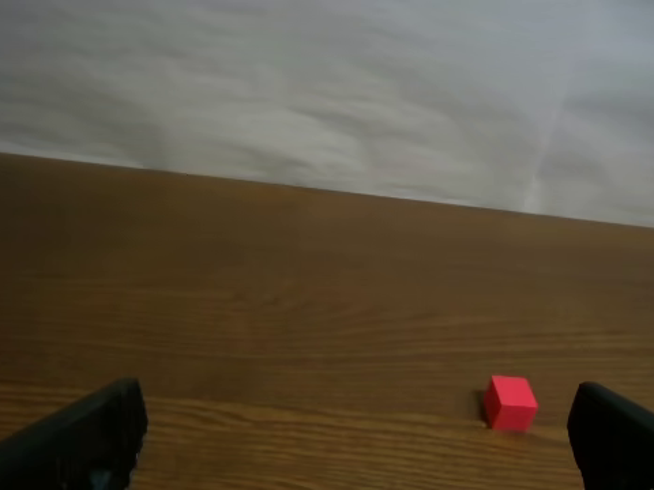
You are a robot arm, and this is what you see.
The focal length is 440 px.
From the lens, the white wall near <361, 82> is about 571 mm away.
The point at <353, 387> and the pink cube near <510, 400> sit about 110 mm from each other.
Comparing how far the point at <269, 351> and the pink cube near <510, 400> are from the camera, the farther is the point at <269, 351>.
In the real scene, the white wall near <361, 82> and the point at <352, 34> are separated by 58 mm, point to point.
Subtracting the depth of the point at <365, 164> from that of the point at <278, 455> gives -350 mm.
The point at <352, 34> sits 543 mm from the camera.
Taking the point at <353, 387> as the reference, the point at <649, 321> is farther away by 102 mm.
